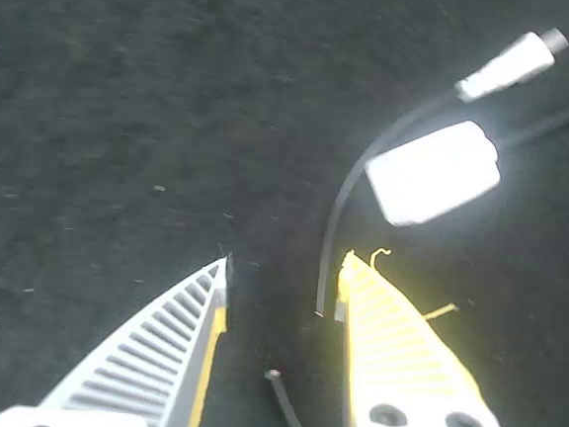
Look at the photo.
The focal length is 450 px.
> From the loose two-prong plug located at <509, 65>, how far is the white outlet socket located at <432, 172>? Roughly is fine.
67 mm or so.
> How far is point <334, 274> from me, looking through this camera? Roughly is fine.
About 182 mm.
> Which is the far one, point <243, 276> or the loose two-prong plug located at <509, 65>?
the loose two-prong plug located at <509, 65>
